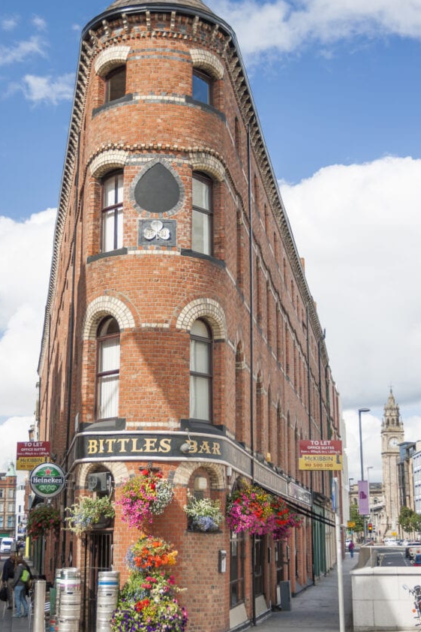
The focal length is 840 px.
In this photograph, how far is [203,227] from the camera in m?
21.4

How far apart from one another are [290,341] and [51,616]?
70.5 ft

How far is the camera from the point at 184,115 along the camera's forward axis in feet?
68.7

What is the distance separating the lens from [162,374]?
19194 millimetres

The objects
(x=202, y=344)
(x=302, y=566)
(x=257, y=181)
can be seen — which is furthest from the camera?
(x=302, y=566)

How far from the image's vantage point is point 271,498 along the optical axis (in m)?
22.4

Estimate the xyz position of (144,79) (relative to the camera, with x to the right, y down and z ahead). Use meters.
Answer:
(-1.65, -5.91, 20.96)

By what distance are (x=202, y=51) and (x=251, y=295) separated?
7.55 meters

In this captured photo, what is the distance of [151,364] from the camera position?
757 inches

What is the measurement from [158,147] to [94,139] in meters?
2.23

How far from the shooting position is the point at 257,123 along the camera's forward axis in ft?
93.3

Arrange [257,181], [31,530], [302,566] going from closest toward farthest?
[31,530] < [257,181] < [302,566]

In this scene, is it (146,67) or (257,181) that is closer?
(146,67)

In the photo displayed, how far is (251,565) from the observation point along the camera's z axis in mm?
23655

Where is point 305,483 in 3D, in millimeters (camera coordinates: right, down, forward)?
(4757, 8371, 42374)

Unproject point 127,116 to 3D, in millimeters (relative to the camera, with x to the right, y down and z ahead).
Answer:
(-2071, -4955, 20831)

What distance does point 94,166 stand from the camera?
21.2 metres

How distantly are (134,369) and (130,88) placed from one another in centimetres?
719

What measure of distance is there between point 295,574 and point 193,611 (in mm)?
17950

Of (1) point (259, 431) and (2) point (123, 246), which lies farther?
(1) point (259, 431)

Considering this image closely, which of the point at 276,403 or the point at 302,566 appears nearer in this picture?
the point at 276,403

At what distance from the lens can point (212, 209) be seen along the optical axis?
71.6 ft

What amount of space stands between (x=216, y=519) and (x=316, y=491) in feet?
97.3
